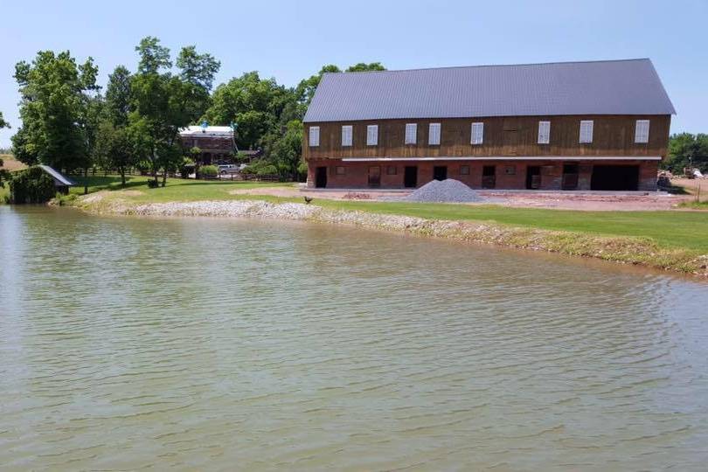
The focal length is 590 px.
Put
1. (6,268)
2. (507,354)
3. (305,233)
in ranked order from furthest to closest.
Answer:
(305,233) → (6,268) → (507,354)

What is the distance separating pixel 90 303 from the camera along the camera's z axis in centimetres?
1330

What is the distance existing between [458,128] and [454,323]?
41.3 m

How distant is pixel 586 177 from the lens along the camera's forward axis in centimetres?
5006

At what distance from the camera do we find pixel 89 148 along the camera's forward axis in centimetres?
7269

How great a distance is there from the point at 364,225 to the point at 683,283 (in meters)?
18.9

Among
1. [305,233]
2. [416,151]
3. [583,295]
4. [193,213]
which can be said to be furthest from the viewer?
[416,151]

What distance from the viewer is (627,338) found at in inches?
443

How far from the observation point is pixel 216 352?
32.4 feet

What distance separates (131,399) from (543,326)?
795cm

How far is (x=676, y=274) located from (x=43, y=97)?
64.7 m

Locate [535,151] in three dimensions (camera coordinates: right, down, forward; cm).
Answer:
(1522, -708, 4981)

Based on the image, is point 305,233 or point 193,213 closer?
point 305,233

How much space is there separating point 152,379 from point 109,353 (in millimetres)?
1548

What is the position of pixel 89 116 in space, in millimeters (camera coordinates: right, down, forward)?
(-32758, -14782, 73562)

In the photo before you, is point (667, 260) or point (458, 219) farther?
point (458, 219)

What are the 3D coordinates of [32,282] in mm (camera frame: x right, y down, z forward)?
(-8474, 1234, 15664)

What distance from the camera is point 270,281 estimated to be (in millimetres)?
16188

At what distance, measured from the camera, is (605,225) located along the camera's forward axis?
1058 inches

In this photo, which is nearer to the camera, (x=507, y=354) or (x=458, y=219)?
(x=507, y=354)

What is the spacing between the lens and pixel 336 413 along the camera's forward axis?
298 inches

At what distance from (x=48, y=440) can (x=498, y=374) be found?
614 cm

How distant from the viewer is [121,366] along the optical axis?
9.16 m
